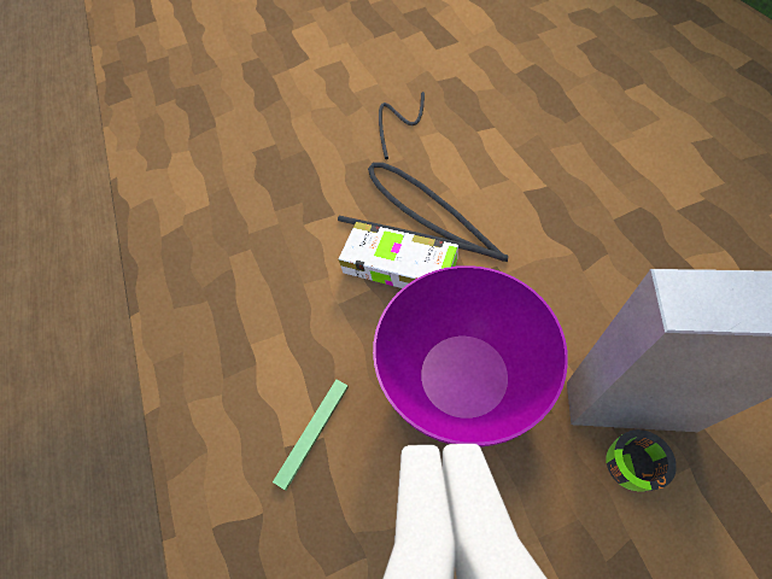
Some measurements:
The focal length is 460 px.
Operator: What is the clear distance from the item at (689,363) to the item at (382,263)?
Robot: 10.3 centimetres
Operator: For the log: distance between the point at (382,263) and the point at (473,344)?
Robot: 8.9 centimetres
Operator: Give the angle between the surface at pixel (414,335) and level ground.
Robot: 54°
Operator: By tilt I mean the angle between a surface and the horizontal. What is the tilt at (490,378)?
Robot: 0°
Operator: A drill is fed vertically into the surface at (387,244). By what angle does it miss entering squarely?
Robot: 0°
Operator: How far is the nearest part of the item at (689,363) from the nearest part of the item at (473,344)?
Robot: 1.1 centimetres
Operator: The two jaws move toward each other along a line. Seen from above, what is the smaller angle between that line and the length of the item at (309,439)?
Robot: 59°
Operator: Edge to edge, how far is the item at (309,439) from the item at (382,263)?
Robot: 8.4 centimetres
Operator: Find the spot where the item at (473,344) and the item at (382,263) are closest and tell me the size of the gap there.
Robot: 1.4 centimetres
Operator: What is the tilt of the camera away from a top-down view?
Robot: 30°
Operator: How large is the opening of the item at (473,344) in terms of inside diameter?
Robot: 11.0 centimetres
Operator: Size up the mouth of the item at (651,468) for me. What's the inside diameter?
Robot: 2.4 centimetres
